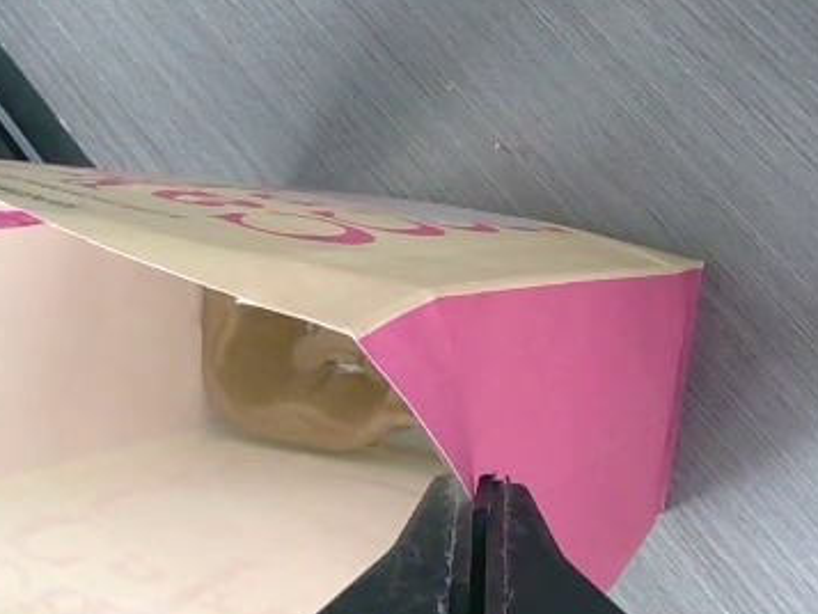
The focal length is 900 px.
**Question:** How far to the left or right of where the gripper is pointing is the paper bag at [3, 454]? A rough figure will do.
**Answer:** left by 166 mm

